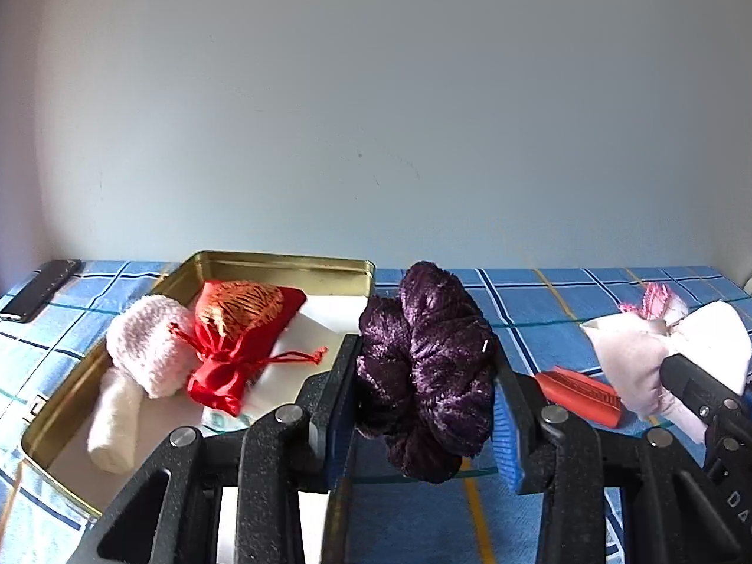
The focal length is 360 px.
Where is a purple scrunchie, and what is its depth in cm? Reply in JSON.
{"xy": [422, 367], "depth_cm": 9.8}
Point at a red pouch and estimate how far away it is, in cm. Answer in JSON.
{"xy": [238, 317], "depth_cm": 20.9}
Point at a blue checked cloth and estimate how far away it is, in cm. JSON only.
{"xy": [455, 543], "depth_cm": 14.5}
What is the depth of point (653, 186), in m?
0.444
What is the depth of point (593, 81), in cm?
37.7
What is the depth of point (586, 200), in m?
0.439
